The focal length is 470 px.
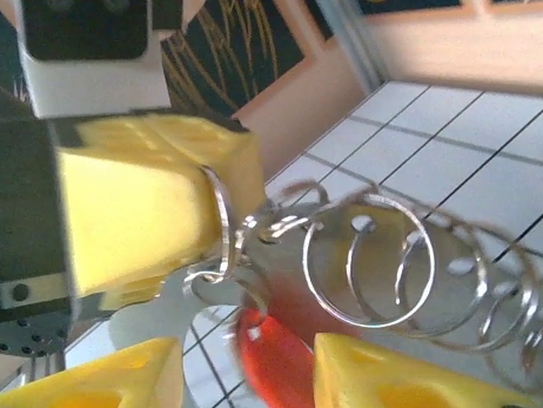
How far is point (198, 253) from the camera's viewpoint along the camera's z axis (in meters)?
0.09

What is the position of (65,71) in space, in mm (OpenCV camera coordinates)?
(-70, -45, 150)

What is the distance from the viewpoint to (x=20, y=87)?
0.63 m

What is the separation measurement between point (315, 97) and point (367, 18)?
15.5 centimetres

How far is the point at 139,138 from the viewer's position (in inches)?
4.53

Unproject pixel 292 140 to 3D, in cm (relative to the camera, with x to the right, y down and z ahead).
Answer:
(3.6, -11.4, 83.8)

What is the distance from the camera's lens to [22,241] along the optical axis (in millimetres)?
147

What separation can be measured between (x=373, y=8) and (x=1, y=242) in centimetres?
73.9

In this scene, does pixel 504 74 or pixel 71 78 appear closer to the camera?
pixel 71 78

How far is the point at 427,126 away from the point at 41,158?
1.951 feet

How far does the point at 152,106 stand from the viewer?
16.7 cm

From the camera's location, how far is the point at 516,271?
42.1 centimetres

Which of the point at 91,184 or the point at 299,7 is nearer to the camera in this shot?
the point at 91,184

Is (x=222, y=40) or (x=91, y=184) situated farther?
(x=222, y=40)

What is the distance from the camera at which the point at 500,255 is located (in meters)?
0.44

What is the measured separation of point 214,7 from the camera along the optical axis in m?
0.71

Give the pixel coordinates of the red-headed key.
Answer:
(275, 373)

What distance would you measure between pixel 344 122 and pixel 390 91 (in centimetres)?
9.2
